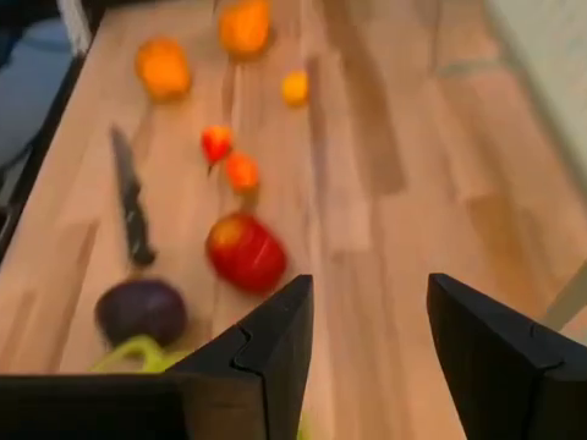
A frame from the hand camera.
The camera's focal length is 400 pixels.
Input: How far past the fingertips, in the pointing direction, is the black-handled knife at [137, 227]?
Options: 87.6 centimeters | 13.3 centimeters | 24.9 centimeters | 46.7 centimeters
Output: 24.9 centimeters
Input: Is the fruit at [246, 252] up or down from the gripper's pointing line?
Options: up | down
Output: down
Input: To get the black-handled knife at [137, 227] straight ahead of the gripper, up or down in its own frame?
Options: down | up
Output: down
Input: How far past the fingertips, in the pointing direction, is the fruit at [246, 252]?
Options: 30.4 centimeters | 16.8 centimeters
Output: 16.8 centimeters
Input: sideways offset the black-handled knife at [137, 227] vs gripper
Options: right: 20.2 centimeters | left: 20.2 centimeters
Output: left: 20.2 centimeters
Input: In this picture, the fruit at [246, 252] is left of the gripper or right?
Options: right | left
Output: left
